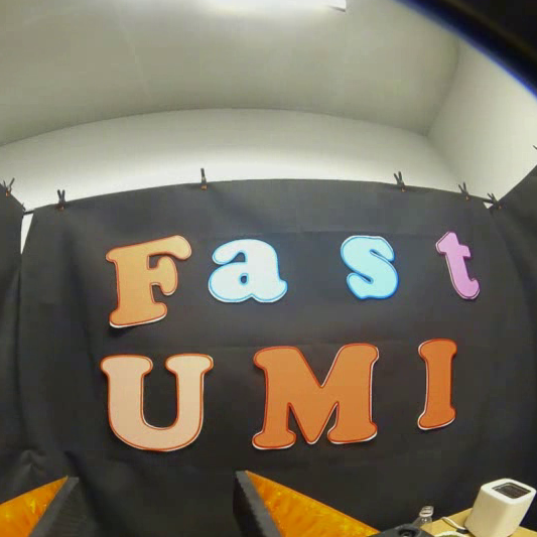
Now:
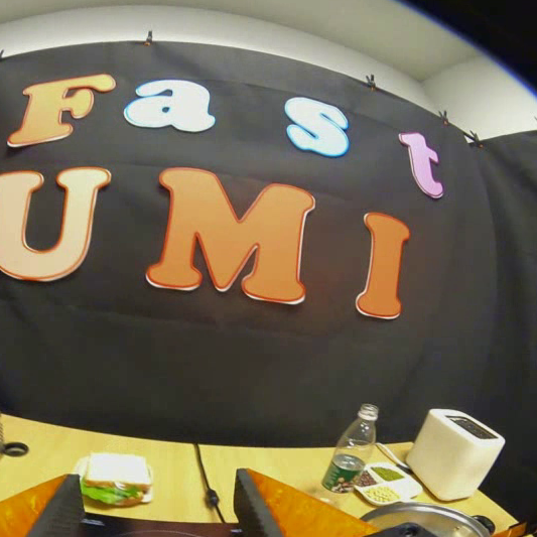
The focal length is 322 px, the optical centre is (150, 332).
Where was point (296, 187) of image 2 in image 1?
[363, 343]
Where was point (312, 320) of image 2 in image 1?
[384, 445]
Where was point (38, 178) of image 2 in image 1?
[148, 363]
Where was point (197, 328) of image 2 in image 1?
[296, 473]
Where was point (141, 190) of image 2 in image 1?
[239, 370]
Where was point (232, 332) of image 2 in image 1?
[323, 471]
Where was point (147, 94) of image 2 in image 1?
[223, 261]
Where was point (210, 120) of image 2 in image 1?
[282, 286]
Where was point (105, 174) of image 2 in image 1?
[208, 360]
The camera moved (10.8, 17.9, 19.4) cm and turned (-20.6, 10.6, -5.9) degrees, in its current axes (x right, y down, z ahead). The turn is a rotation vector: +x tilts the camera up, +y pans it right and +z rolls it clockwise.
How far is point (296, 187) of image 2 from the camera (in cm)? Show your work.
Same point in image 1: (363, 343)
Lens distortion: too large to triangulate
Depth ≈ 64.2 cm
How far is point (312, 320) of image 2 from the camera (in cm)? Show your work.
Same point in image 1: (384, 445)
Lens distortion: too large to triangulate
Depth ≈ 69.9 cm
